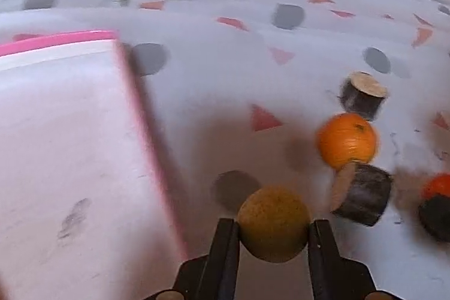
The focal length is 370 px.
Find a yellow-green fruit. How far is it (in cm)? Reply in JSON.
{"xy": [272, 216], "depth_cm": 11.8}
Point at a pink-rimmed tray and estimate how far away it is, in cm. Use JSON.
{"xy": [26, 197], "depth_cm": 16.0}
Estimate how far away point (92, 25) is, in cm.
24.2
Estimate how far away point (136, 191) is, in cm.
18.3
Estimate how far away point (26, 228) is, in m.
0.149
